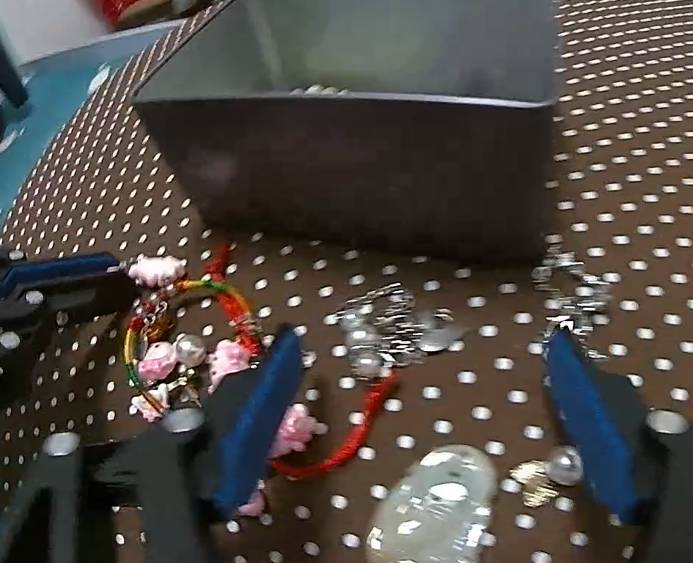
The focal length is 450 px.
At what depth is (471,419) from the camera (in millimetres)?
127

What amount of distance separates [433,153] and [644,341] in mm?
92

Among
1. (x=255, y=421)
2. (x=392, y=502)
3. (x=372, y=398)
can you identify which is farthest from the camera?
(x=372, y=398)

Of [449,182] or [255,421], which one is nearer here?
[255,421]

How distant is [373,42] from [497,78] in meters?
0.060

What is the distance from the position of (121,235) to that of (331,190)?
0.416ft

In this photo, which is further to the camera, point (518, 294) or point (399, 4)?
point (399, 4)

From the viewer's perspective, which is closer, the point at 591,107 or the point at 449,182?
the point at 449,182

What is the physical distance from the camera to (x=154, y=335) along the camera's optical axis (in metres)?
0.164

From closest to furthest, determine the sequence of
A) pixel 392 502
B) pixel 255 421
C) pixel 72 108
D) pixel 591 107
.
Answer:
pixel 255 421 → pixel 392 502 → pixel 591 107 → pixel 72 108

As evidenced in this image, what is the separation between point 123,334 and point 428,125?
0.483 ft

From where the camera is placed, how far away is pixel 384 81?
0.205 metres

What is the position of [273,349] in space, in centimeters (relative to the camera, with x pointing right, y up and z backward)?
(-1.8, -1.6, -10.8)

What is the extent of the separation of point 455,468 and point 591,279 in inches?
3.13

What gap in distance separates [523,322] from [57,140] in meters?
0.343

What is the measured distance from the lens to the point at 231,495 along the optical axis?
0.232 feet

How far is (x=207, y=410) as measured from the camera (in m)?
0.087

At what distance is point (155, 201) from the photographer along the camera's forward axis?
8.48 inches

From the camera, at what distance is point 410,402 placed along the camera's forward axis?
0.135 metres

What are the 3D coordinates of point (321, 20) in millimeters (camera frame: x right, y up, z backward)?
(-16, 120, -186)

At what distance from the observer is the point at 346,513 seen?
4.77 inches

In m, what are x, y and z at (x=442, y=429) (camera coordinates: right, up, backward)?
(0.027, -0.045, -0.128)

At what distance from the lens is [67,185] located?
24.9 cm
